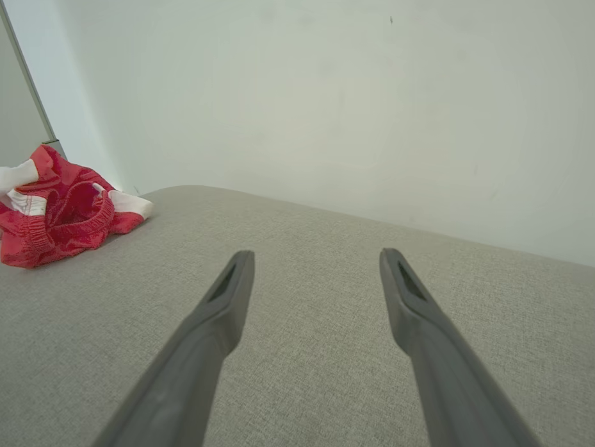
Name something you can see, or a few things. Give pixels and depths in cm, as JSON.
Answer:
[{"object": "garment", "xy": [54, 211], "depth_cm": 38.1}]

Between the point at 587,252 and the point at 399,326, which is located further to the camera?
the point at 587,252

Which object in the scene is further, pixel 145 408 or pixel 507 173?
pixel 507 173

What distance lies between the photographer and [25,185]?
1.196 feet

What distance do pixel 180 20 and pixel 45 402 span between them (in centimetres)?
73.2

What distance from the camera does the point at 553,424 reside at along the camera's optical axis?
149mm

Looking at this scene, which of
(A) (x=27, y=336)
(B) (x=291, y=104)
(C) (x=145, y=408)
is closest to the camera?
(C) (x=145, y=408)

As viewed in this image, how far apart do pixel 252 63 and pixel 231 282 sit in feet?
2.074

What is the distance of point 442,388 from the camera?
0.061 m

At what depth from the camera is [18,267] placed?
362mm

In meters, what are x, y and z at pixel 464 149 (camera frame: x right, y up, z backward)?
(0.255, 0.113, -0.464)

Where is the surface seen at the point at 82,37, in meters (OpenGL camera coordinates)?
(-0.583, 0.504, -0.928)

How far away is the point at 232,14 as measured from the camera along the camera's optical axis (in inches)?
24.53

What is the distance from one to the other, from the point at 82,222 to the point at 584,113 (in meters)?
0.629

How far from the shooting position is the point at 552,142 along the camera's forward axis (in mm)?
394

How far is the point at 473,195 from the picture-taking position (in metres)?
0.477

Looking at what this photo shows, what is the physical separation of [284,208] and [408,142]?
0.233 metres

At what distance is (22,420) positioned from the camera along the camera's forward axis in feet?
0.676
